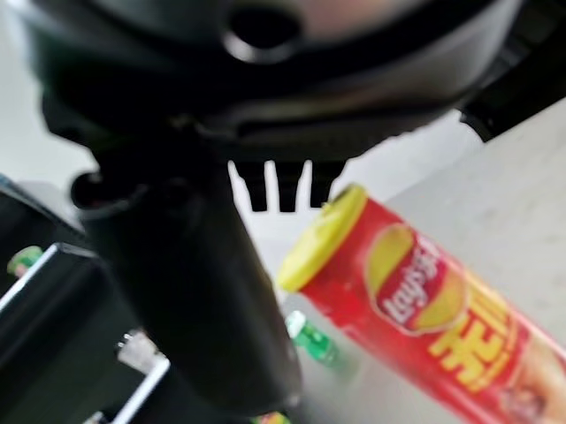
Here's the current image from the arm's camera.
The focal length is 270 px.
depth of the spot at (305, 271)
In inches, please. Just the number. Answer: 4.9
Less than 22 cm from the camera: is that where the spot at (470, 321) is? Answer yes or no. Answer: Yes.
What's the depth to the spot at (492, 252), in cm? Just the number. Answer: 34.9
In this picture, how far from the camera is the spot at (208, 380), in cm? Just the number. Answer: 7.2
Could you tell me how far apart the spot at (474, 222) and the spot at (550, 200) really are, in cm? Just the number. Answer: 11.9
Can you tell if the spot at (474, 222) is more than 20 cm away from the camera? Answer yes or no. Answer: Yes.
